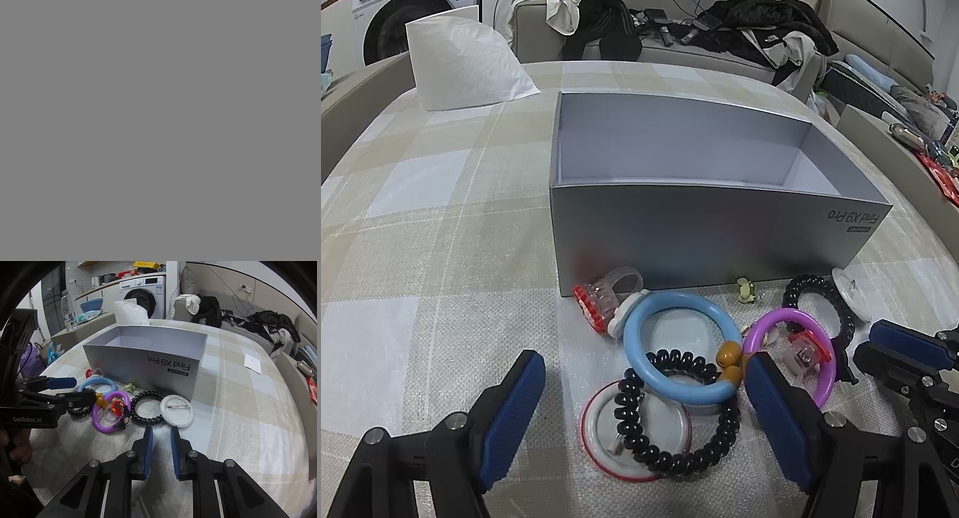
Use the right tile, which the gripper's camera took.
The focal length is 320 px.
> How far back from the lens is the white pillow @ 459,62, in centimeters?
I'd estimate 24.7 cm.
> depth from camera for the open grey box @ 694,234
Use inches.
5.2 in.
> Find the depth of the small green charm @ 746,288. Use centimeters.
Estimated at 15.6 cm.
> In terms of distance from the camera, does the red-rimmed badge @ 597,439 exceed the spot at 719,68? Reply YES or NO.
NO.
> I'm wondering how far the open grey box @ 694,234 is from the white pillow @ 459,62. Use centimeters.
They're about 31.7 cm apart.
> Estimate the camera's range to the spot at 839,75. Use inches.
Looks like 58.5 in.
